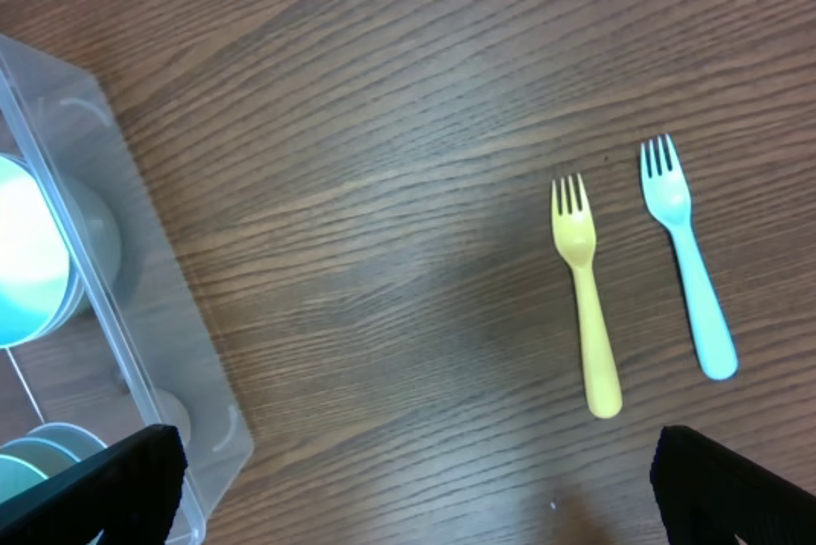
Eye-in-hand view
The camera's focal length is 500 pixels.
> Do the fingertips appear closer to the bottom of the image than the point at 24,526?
No.
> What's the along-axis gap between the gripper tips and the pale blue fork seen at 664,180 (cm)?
In the pointing direction, the distance still to close between the jaws and the pale blue fork seen at 664,180 is 22.3 cm.
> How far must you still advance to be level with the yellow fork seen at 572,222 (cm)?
Along the tool axis, the yellow fork seen at 572,222 sits beyond the tool tip by 22.3 cm.
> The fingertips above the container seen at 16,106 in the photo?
No.
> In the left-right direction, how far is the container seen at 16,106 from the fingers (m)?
The side offset from the fingertips to the container seen at 16,106 works out to 0.197 m left.
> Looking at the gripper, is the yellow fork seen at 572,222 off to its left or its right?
Relative to my fingers, the yellow fork seen at 572,222 is on my right.
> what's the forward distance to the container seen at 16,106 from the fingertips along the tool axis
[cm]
The forward offset of the container seen at 16,106 from the gripper's fingertips along the tool axis is 18.3 cm.
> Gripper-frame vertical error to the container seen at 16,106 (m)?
The up/down move of the end effector in its own frame that lines it up with the container seen at 16,106 is 0.045 m up.
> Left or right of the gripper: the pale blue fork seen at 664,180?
Compared with the jaws, the pale blue fork seen at 664,180 is off to the right.
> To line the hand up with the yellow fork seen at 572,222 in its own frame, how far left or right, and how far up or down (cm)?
The sideways and vertical offset from the gripper's axis to the yellow fork seen at 572,222 is 10.0 cm right and 2.8 cm down.
